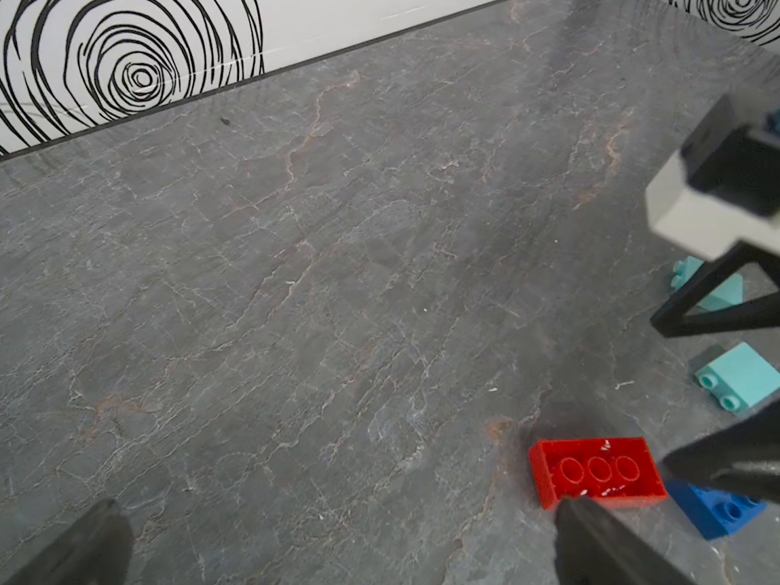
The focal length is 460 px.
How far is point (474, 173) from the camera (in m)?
0.44
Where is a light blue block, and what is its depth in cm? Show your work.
Location: (736, 378)
Endpoints: (715, 396), (765, 361)
Apparent size = √((765 − 715)² + (396 − 361)²) = 61 px
Actual size ≈ 4.3 cm
Distance = focal length × actual size ÷ apparent size = 460 × 4.3 ÷ 61 = 32.4 cm
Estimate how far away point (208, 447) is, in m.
0.28
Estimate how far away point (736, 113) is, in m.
0.16
